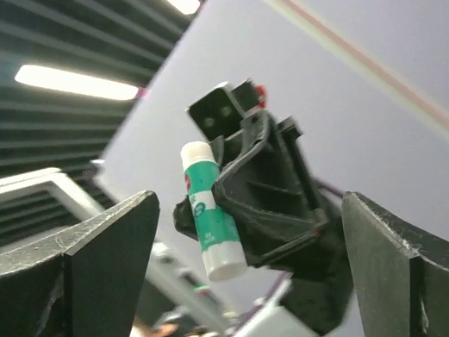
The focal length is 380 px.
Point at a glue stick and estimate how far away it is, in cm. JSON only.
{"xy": [208, 215], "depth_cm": 18.1}
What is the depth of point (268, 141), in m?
0.267
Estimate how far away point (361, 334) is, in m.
0.725
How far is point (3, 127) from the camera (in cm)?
238.5
